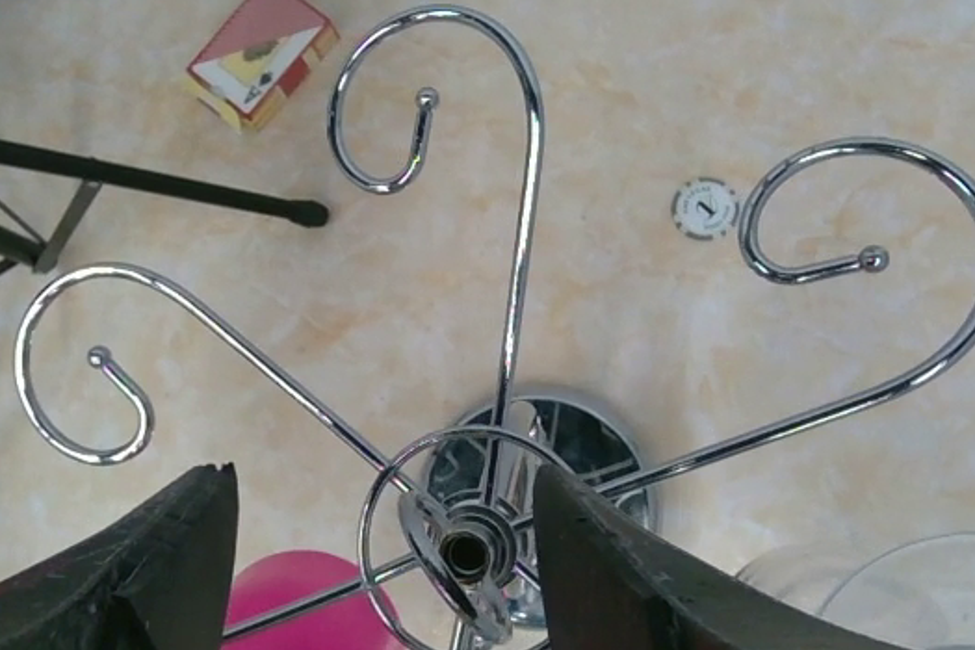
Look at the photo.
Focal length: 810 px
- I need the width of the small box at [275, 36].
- roughly 70mm
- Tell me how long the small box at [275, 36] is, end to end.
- roughly 98mm
